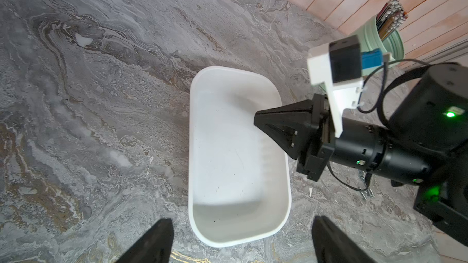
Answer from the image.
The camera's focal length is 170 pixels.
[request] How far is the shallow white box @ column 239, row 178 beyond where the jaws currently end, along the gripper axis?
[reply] 0.174 meters
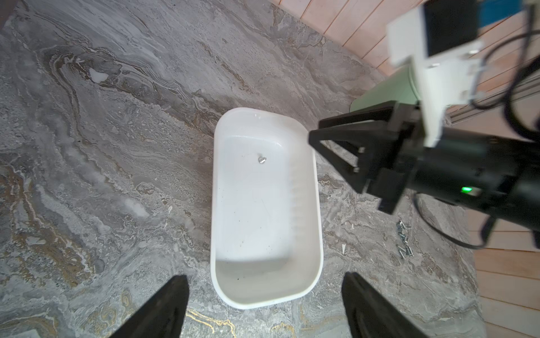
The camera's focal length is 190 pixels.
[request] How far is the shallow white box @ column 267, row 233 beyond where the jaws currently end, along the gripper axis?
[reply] 0.172 meters
